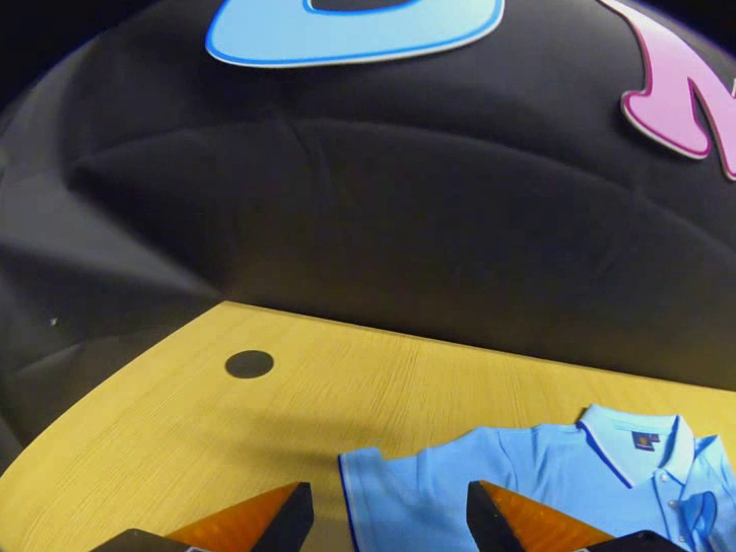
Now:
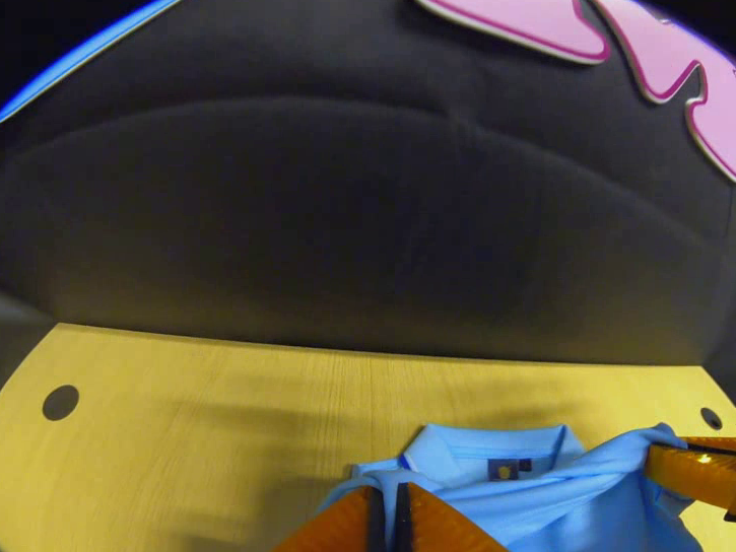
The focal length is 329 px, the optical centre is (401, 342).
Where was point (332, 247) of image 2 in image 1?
[550, 269]
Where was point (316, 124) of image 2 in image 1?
[563, 188]
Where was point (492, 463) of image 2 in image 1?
[635, 434]
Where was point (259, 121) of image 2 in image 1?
[530, 177]
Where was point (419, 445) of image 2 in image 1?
[581, 422]
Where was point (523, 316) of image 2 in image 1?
[647, 333]
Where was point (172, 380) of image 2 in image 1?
[378, 359]
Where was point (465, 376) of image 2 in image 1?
[600, 383]
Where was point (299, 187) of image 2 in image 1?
[544, 225]
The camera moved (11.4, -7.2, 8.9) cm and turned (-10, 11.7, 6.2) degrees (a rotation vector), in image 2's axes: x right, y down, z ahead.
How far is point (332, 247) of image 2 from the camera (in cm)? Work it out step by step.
In image 1: (550, 269)
Lens distortion: too large to triangulate
Depth ~ 19.7 cm
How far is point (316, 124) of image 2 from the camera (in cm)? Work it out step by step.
In image 1: (563, 188)
Lens distortion: too large to triangulate
Depth ~ 12.5 cm
